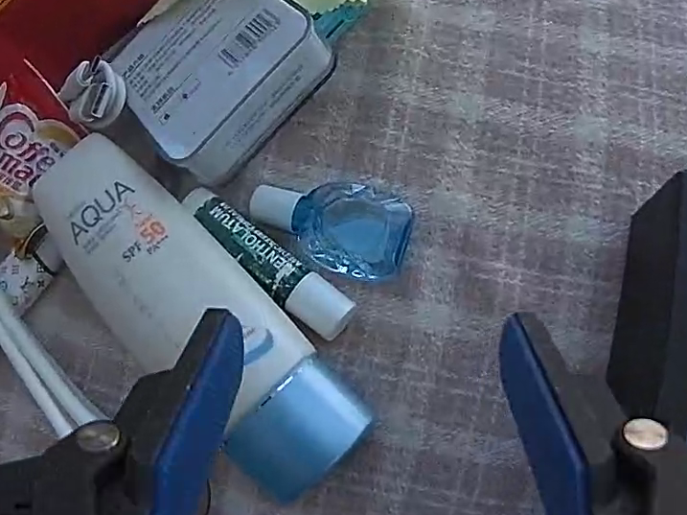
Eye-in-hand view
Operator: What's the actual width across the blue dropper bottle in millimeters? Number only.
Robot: 30
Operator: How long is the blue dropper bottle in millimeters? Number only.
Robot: 56
